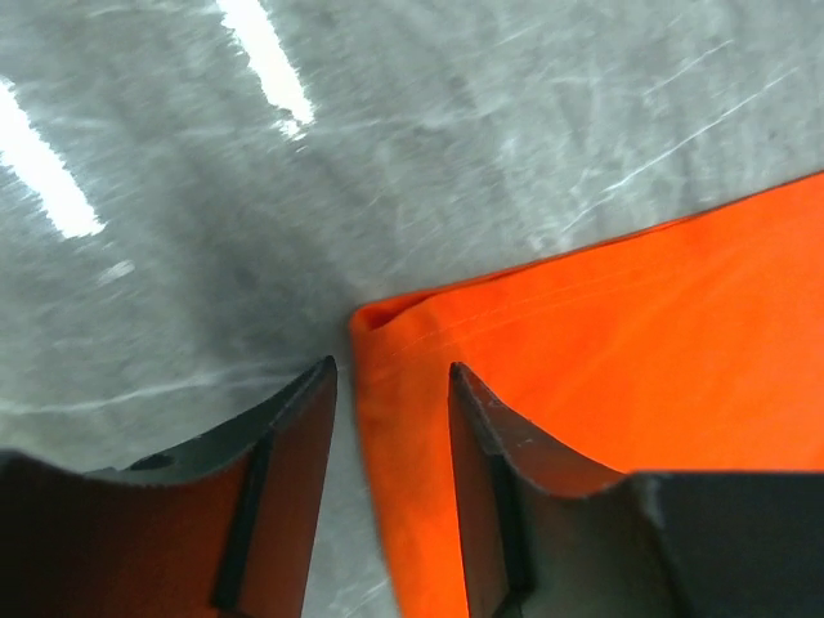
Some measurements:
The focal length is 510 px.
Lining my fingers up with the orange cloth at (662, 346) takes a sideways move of 105 millimetres to the right.
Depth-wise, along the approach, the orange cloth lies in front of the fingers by 36 millimetres.
